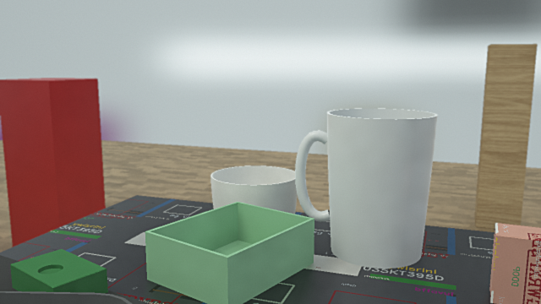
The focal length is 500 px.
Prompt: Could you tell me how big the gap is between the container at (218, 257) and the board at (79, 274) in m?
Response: 0.04 metres

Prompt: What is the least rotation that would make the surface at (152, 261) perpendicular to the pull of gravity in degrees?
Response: 90°

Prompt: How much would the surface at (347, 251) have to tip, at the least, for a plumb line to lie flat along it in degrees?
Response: 4°

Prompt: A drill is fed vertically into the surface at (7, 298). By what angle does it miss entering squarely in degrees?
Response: 90°

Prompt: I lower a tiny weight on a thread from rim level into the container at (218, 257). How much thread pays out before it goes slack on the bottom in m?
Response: 0.04 metres

